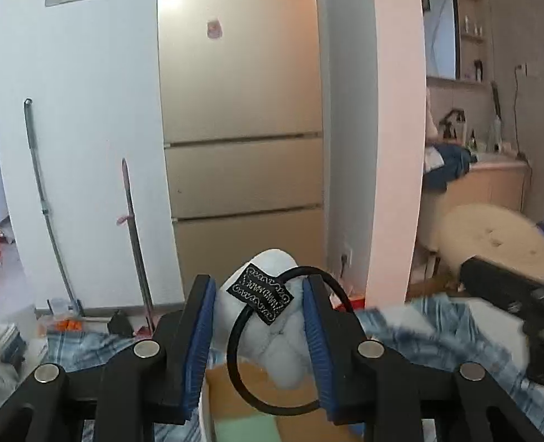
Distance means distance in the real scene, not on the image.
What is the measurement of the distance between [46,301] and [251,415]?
1.763 m

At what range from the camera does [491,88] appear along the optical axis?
1761 millimetres

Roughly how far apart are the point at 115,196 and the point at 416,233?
141.2cm

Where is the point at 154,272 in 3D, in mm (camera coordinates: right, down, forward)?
(-603, 272, 1682)

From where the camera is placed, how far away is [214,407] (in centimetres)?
38.3

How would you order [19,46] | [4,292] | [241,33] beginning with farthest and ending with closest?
[4,292] → [19,46] → [241,33]

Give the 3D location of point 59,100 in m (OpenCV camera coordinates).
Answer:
(-0.989, -0.545, 1.294)

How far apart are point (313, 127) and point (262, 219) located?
0.353m

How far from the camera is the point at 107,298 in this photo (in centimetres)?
168.3

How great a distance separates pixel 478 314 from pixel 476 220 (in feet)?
1.553

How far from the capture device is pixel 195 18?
89.3 cm

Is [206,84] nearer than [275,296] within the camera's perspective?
No

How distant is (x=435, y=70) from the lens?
1.787 m

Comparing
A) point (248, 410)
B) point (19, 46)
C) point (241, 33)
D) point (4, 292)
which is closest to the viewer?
point (248, 410)

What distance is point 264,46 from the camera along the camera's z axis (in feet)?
3.195

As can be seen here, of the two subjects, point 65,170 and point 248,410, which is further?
point 65,170

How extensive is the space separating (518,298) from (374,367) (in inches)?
3.24

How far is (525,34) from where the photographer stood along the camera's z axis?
1.400 meters

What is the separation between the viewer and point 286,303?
0.364 feet

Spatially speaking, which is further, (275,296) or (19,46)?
(19,46)

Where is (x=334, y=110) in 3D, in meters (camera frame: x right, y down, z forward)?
(0.309, -0.535, 1.593)

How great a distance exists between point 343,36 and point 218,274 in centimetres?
115.6

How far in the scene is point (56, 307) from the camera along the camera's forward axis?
1.605 meters
